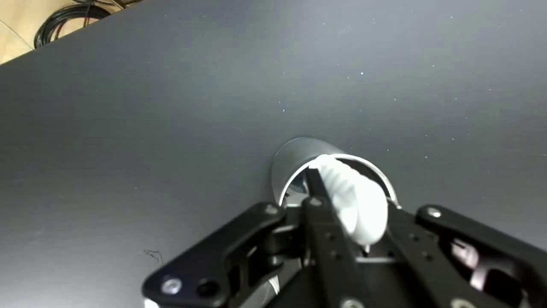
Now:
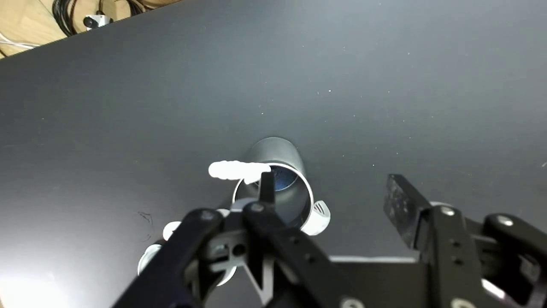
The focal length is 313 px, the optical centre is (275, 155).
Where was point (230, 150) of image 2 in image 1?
[251, 159]
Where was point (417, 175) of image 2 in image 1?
[481, 162]
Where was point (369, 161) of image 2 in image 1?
[420, 152]
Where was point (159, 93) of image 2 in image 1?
[155, 100]
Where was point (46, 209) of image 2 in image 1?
[30, 261]
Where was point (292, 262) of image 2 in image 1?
on the gripper
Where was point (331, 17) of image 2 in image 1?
out of view
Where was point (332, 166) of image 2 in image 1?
[375, 164]
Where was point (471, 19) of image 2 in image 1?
out of view
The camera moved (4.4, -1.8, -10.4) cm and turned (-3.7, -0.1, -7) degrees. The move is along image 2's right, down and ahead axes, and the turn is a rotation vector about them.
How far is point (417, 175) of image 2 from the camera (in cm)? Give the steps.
Same point in image 1: (481, 162)
Lens distortion: small
Corrected for the turn = (481, 162) rotated by (3.7, 0.1, 7) degrees = (480, 167)
Parallax in x = 480 - 417 = 63 px
Pixels from centre = 480 - 275 = 205 px
Depth = (focal length · move right - pixels from centre · move ahead) / parallax = (313 · 4.4 - 205 · (-10.4)) / 63 = (1377.2 - (-2132)) / 63 = 3509.2 / 63 = 55.7 cm
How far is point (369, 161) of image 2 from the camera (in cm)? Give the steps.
Same point in image 1: (420, 152)
Lens distortion: small
Corrected for the turn = (420, 152) rotated by (3.7, 0.1, 7) degrees = (421, 150)
Parallax in x = 421 - 369 = 52 px
Pixels from centre = 421 - 275 = 146 px
Depth = (focal length · move right - pixels from centre · move ahead) / parallax = (313 · 4.4 - 146 · (-10.4)) / 52 = (1377.2 - (-1518.4)) / 52 = 2895.6 / 52 = 55.7 cm
